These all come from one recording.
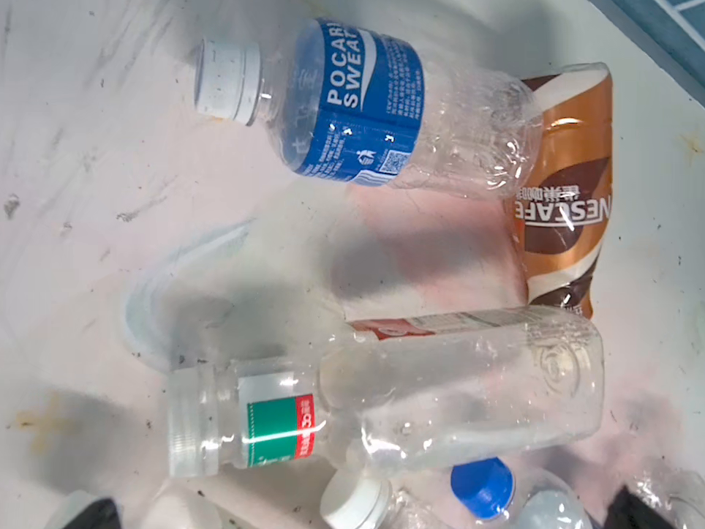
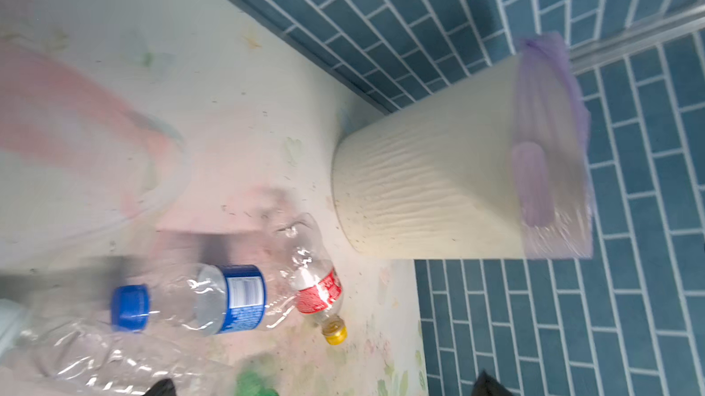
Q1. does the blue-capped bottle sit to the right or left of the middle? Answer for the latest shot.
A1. left

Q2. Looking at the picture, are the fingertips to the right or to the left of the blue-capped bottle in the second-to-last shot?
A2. left

